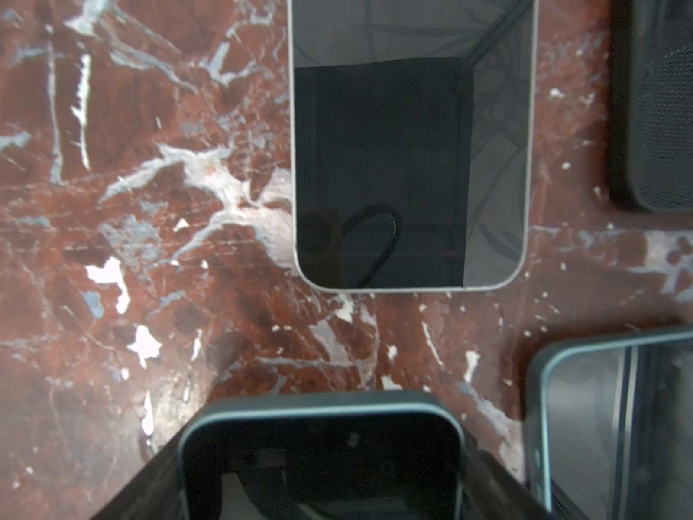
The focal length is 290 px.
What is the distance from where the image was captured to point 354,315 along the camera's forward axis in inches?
3.85

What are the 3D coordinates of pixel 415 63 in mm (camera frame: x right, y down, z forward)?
(20, -54, 90)

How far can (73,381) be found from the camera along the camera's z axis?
0.285 feet

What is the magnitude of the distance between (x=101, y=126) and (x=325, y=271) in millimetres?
81

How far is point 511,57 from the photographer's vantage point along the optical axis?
0.303 ft

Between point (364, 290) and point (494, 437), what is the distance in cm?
6.8

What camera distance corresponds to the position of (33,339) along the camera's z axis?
85mm

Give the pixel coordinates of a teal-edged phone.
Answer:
(319, 445)

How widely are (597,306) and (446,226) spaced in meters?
0.061

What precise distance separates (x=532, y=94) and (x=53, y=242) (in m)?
0.153

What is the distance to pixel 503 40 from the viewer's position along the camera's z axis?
0.301 ft

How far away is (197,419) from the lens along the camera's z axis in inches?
2.90

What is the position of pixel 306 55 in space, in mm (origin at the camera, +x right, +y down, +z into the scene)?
(-12, -56, 86)

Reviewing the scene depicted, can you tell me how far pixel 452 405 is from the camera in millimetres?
104

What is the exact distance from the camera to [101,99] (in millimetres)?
84
